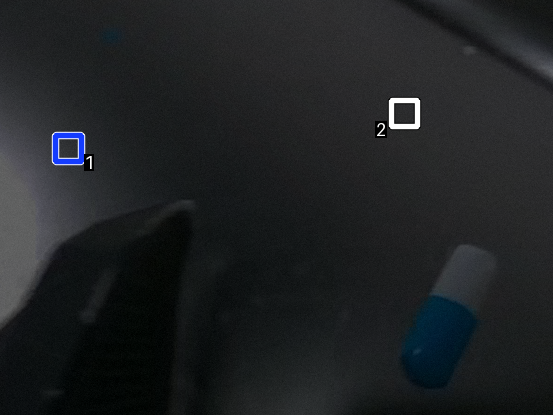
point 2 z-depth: 0.116 m
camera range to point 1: 0.122 m
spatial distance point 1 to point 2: 0.055 m
